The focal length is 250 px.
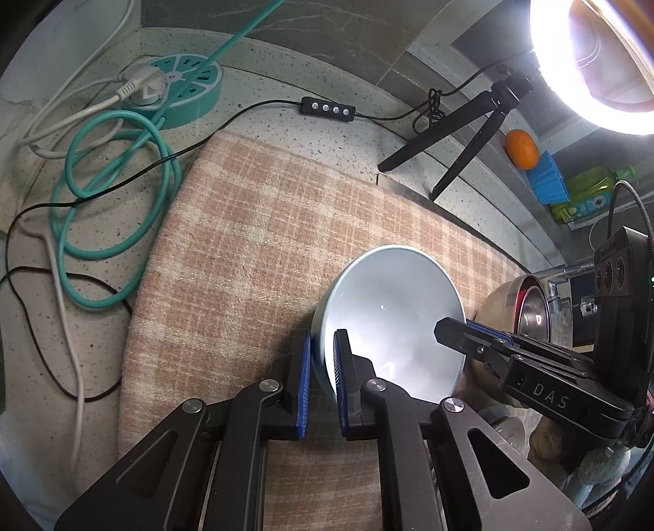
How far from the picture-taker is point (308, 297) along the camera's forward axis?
0.575ft

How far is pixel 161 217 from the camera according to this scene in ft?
0.557

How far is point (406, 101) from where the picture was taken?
27.0cm

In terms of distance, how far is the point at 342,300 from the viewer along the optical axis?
0.148 m

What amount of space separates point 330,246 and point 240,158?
101 mm

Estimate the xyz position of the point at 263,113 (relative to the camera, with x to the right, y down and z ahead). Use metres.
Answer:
(-0.066, -0.176, 0.236)

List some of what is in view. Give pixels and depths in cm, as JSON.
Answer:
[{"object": "pale blue bowl", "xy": [393, 323], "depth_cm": 16.8}, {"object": "teal power strip", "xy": [180, 94], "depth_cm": 17.1}, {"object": "plaid cloth", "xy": [254, 253], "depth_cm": 16.7}]

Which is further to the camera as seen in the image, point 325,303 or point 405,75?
point 405,75

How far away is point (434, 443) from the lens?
0.061 metres

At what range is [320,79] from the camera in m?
0.250

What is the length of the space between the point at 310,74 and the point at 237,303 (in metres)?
0.285

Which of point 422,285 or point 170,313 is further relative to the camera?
point 422,285

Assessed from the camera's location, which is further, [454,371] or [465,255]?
[465,255]

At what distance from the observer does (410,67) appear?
25.1 cm

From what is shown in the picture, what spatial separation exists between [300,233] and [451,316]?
0.126 meters

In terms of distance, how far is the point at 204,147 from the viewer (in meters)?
0.165

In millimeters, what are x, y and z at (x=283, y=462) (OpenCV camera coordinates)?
(-28, 138, 141)

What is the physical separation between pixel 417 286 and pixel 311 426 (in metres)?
0.124
